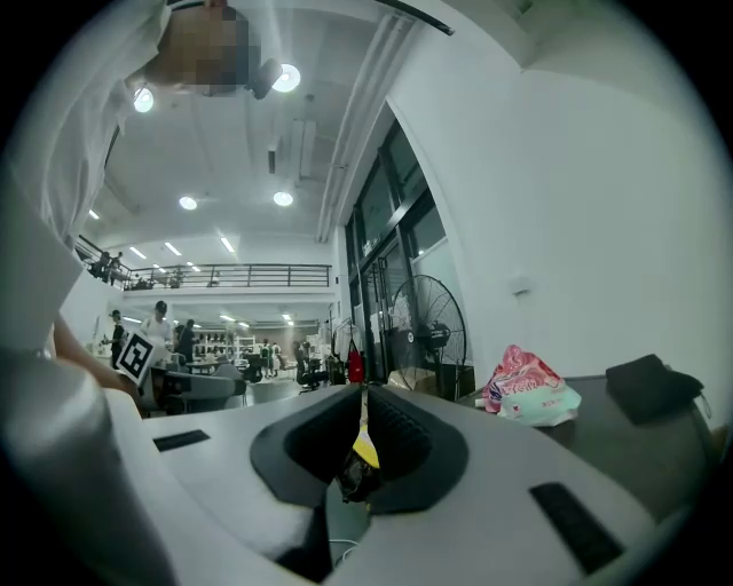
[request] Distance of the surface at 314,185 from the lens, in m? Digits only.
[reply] 4.24
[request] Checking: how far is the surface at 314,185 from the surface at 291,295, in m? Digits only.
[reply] 3.32
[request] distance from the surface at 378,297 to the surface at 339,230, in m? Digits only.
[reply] 3.24
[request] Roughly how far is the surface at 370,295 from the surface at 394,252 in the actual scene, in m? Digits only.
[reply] 1.25
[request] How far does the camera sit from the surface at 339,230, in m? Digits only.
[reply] 5.24
